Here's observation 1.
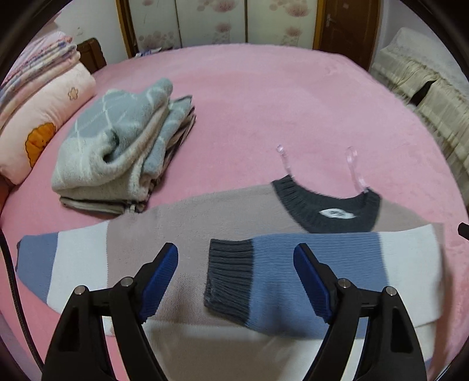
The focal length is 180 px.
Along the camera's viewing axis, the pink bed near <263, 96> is 381 millimeters out.
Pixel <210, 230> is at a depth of 195 millimeters.
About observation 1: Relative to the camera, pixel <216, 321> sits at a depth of 147 millimeters.
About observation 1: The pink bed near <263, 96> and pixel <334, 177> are 266 millimeters apart.
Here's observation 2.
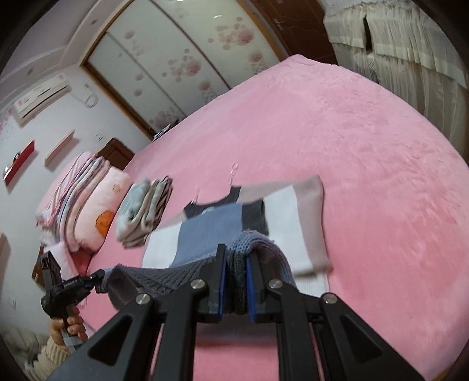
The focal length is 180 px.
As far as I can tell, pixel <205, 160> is 621 millimeters from the camera.
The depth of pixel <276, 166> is 378 millimeters.
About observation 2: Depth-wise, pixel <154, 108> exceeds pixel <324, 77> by 1549 millimeters.
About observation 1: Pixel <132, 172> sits 197 millimeters from the camera.
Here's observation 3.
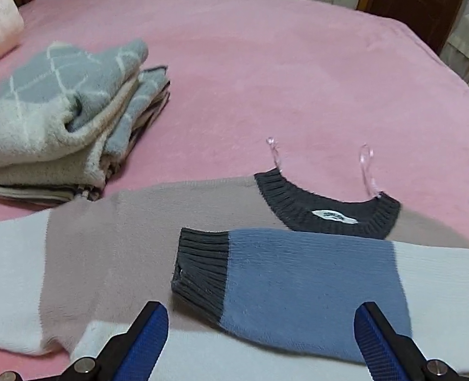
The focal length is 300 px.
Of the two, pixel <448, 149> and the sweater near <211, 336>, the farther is pixel <448, 149>.
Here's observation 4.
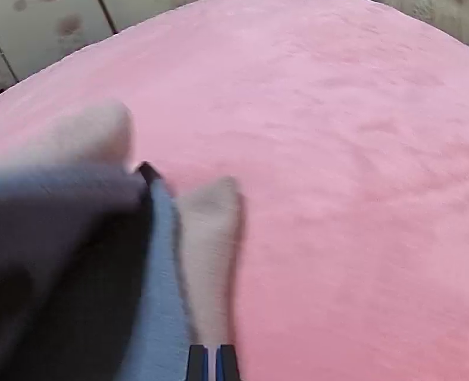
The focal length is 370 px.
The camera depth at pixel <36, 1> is 1698 millimeters.
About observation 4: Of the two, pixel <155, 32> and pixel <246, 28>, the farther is pixel <155, 32>.
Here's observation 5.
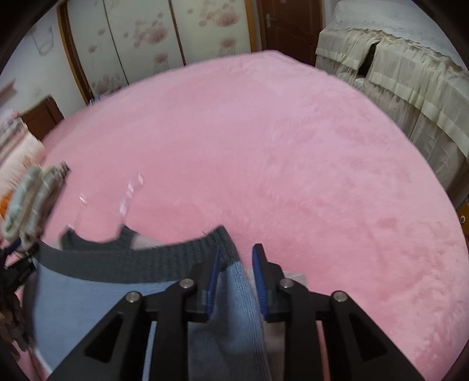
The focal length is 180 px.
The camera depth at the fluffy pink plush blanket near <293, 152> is 221 millimeters.
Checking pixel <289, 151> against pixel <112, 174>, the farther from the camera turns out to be pixel <112, 174>.
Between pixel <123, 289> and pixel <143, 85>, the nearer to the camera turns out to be pixel <123, 289>.
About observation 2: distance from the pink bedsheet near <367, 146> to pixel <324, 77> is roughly 451 millimeters
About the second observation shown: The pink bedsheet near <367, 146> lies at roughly 259 millimeters from the camera.
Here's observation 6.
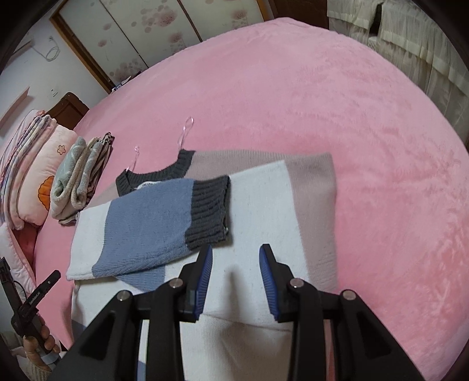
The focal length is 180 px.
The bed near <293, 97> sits 238 millimeters from the camera.
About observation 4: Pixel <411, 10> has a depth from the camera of 1077 millimeters.
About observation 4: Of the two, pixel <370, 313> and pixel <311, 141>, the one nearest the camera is pixel <370, 313>.
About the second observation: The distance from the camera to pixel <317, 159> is 318 millimeters.
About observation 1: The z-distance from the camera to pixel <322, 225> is 194 millimeters.
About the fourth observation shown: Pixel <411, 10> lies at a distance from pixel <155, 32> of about 872 millimeters.
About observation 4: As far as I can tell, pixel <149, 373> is 130 millimeters from the camera.
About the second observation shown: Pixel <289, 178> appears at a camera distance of 337 millimeters.
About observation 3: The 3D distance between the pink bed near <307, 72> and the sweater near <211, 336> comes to 514 millimeters.
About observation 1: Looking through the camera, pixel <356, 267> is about 154 millimeters away.
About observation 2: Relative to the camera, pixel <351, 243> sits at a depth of 204 millimeters.
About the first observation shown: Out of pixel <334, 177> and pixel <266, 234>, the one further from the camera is pixel <334, 177>.
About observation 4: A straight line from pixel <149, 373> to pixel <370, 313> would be 100 millimeters long.
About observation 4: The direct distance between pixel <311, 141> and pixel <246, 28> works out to 423 millimeters.
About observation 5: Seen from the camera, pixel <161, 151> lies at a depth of 275 millimeters.
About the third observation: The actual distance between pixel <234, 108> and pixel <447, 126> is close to 427 millimeters.
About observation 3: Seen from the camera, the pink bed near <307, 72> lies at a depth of 549 millimeters.
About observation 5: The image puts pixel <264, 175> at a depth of 205 millimeters.
